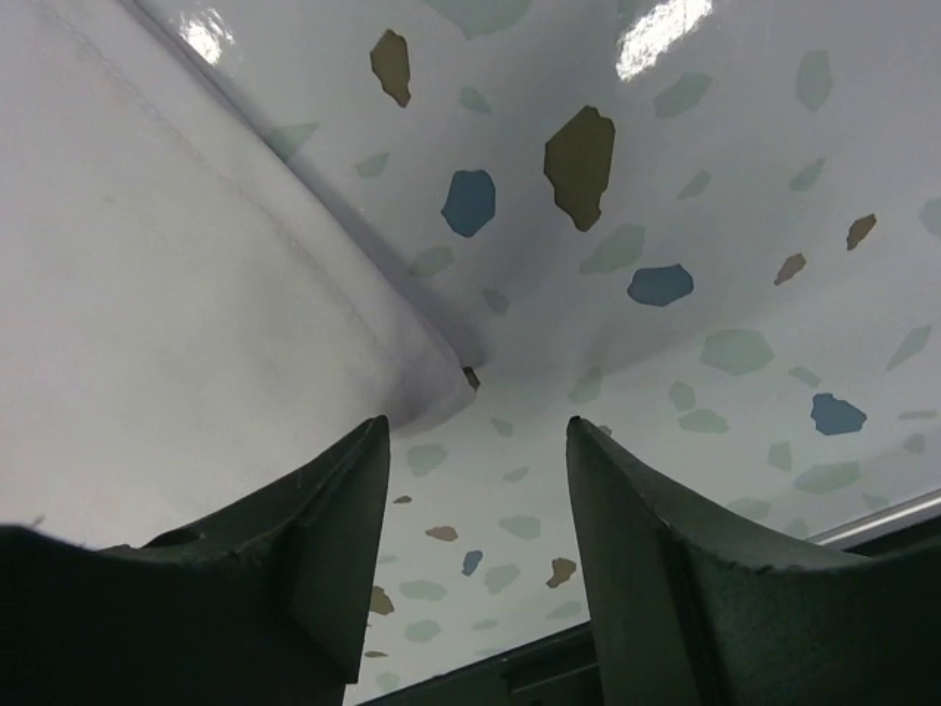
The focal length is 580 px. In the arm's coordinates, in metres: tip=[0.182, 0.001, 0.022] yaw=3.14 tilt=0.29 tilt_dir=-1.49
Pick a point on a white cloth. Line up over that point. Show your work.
White cloth: at (200, 334)
Going straight down, the gripper lands at: (478, 391)
Gap right in the picture ≈ -0.074 m
Gap up in the picture ≈ 0.019 m
Picture right, in the arm's axes = (cos(yaw), sin(yaw)) = (cos(3.14), sin(3.14)) = (-1.000, 0.002)
Picture up, in the arm's axes = (-sin(yaw), cos(yaw)) = (-0.002, -1.000)
Move = gap right · picture right + gap up · picture up = -0.074 · (-1.000, 0.002) + 0.019 · (-0.002, -1.000) = (0.074, -0.019) m
Goal = tip + move = (0.182, 0.001) + (0.074, -0.019) = (0.256, -0.018) m
Length of the move = √(0.074² + (-0.019)²) = 0.076 m
Lined up before the move (within 0.02 m)? 0.076 ≥ 0.02, so no
